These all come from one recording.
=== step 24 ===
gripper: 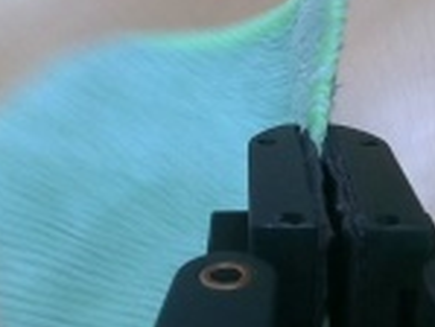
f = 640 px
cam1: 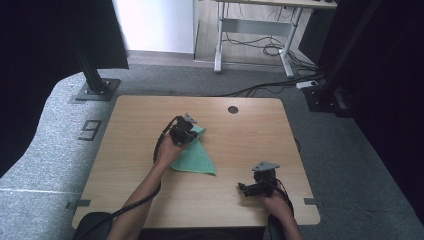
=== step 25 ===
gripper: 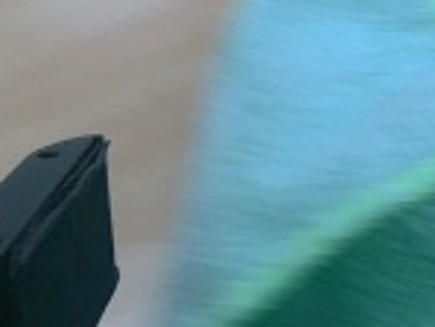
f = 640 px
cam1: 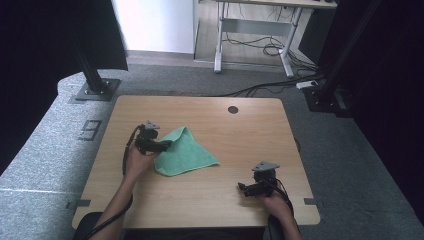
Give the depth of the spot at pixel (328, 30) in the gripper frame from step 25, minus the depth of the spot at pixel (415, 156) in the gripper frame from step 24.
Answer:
2.7 centimetres.
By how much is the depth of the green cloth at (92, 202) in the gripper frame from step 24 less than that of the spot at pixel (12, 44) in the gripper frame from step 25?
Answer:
2.7 centimetres.
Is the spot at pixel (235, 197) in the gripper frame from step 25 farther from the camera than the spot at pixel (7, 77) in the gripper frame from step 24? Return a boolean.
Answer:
False
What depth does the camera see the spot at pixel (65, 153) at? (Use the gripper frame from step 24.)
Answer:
17.5 centimetres.
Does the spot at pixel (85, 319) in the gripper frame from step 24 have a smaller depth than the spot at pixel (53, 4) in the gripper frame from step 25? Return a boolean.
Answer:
True
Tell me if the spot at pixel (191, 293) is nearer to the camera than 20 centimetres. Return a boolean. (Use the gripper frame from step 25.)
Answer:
True
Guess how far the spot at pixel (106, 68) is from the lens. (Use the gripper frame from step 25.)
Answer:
19.0 centimetres.
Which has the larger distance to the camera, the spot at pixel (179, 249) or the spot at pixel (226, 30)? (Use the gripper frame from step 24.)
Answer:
The spot at pixel (226, 30).
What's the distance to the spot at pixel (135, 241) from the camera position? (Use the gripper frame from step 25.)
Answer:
16.2 centimetres.
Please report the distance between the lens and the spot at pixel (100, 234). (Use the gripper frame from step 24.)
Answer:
16.4 centimetres.
